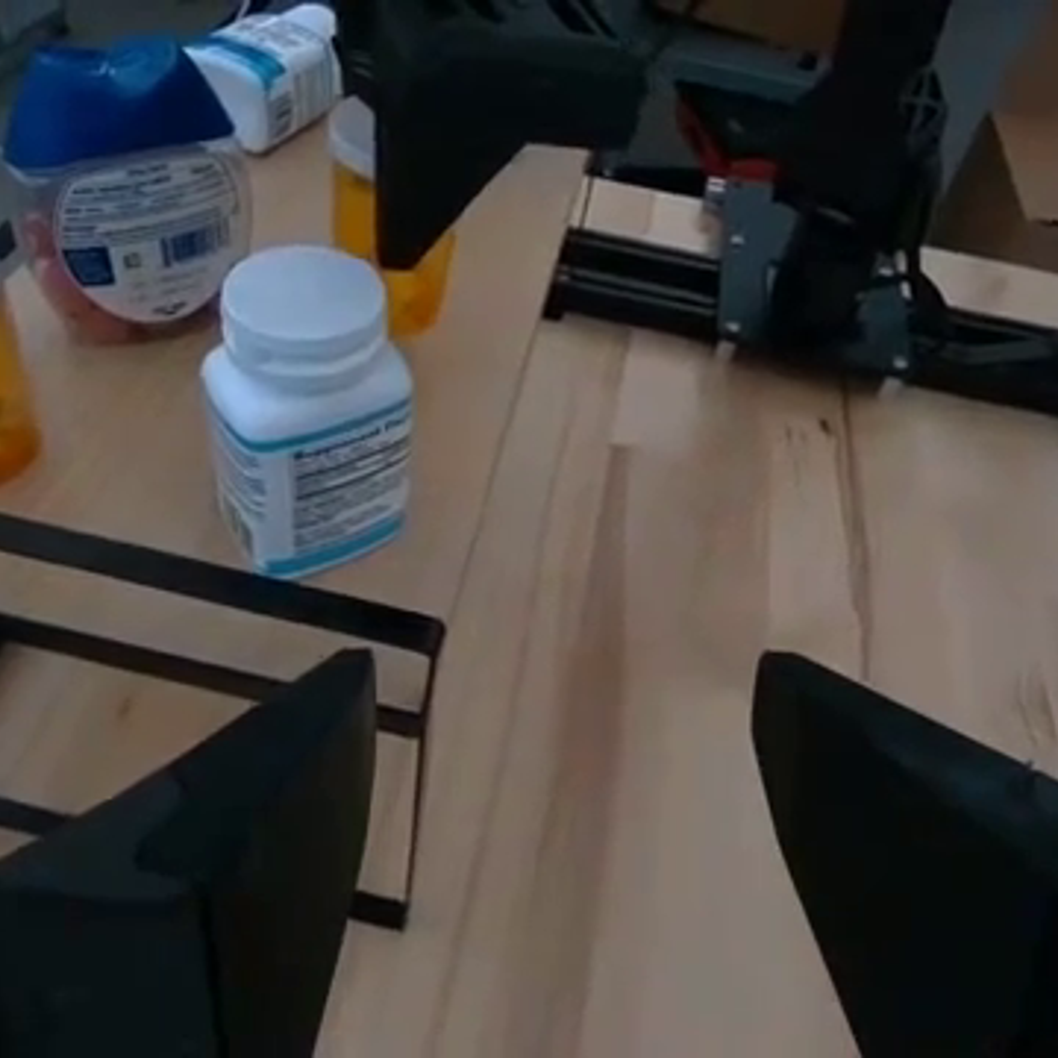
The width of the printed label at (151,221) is 59 mm.
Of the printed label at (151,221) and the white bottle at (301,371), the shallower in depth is the white bottle.
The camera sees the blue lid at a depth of 282 mm.
